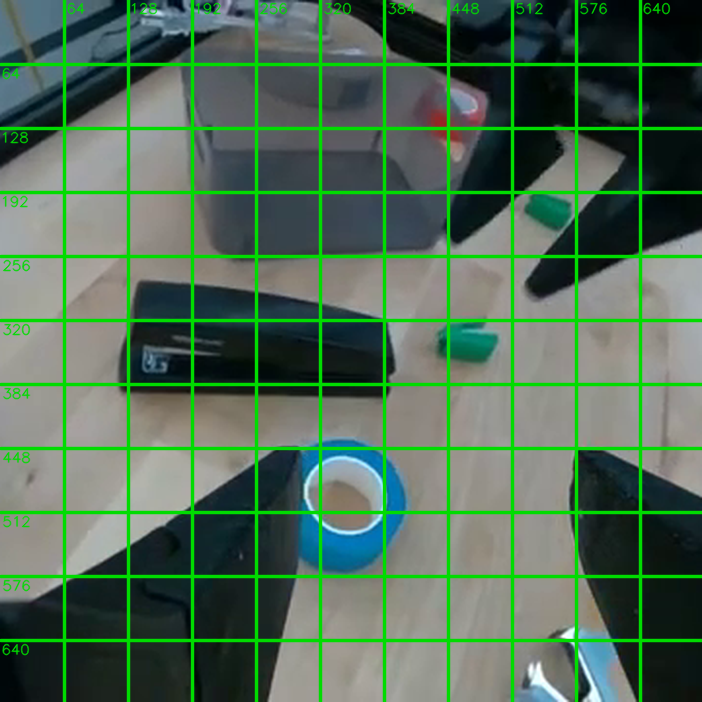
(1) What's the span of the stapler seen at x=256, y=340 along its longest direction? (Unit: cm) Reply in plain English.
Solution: A ruler laid along the stapler seen at x=256, y=340 would read about 14.4 cm.
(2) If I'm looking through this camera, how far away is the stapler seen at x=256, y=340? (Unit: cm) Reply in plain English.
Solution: The range from the camera to the stapler seen at x=256, y=340 is 33.5 cm.
